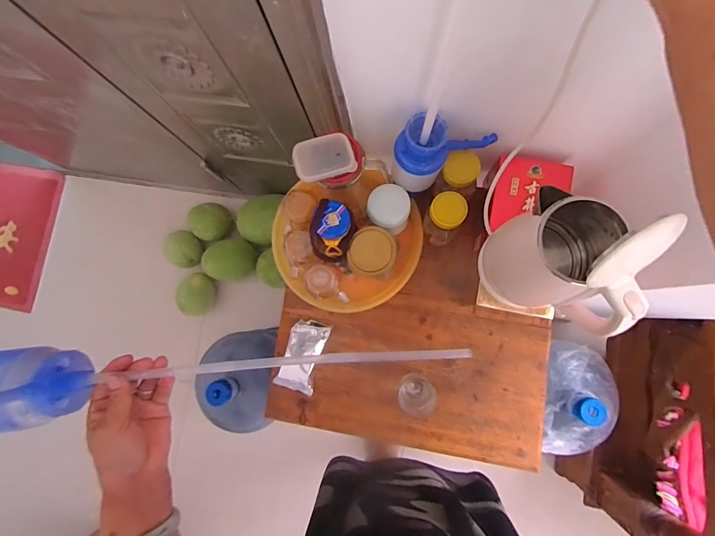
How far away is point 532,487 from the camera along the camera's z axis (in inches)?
43.89

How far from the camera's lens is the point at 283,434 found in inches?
47.29

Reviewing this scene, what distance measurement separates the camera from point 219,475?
112.1cm

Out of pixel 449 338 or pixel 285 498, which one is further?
pixel 285 498

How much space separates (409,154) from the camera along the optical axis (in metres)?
0.617

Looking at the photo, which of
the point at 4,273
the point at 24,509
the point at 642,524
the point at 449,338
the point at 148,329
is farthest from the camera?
the point at 148,329

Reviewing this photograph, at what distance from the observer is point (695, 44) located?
0.184 metres

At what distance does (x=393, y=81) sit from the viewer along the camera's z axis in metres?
0.548

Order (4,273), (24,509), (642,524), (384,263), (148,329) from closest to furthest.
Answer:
(384,263) → (642,524) → (24,509) → (4,273) → (148,329)

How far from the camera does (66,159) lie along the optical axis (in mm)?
1302

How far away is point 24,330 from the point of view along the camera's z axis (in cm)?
120.1

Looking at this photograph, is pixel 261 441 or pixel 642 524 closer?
pixel 642 524

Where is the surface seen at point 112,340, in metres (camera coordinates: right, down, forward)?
(-0.951, 0.281, 1.399)

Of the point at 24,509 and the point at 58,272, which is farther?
the point at 58,272

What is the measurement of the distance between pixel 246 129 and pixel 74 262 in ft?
3.303

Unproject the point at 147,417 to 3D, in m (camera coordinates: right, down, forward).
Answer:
(-0.227, 0.162, 0.389)

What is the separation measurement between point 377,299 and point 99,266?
1.228 meters

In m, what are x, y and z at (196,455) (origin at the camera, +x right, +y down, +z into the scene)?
(-0.498, 0.580, 1.115)

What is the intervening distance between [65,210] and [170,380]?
4.371 ft

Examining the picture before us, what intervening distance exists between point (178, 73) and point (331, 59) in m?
0.307

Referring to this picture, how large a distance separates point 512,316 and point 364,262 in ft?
1.124

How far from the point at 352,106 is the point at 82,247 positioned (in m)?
1.288

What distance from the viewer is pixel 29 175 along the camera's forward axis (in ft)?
4.254
